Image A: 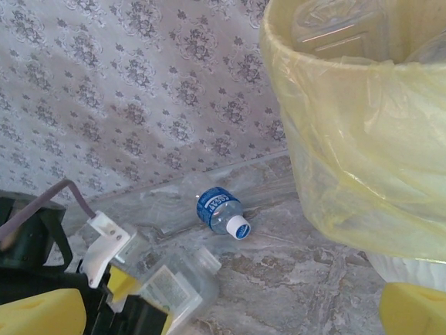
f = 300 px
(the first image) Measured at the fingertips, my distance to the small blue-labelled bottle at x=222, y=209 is 368 millimetres.
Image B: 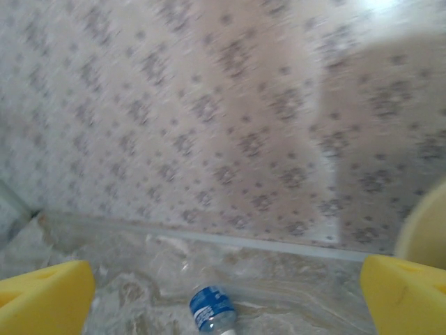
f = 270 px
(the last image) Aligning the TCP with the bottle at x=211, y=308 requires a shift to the left.
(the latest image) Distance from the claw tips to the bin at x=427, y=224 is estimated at 186 millimetres.
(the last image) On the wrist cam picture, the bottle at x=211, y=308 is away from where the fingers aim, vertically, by 292 millimetres down.
